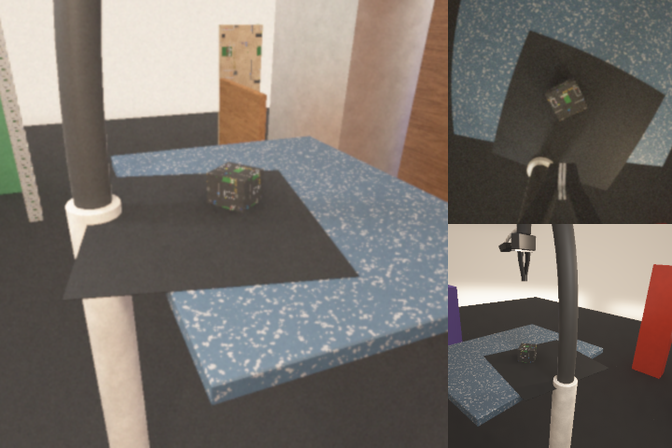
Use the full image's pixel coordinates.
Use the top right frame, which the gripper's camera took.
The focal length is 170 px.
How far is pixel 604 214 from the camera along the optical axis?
1.753m

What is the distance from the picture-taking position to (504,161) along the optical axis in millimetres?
1548

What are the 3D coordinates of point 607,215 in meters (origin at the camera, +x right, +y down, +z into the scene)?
(0.556, 1.226, 1.758)

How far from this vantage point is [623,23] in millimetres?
392

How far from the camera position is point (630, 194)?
1.640 meters

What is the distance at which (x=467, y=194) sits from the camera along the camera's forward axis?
68.40 inches

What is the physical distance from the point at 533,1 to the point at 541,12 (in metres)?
0.040

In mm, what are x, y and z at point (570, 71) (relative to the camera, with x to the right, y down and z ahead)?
(26, -104, 439)

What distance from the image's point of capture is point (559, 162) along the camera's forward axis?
526mm

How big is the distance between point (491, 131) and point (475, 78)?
0.164 meters

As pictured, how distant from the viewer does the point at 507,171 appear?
1.587 metres

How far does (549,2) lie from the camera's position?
1.265 feet

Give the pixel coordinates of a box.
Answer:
(566, 99)
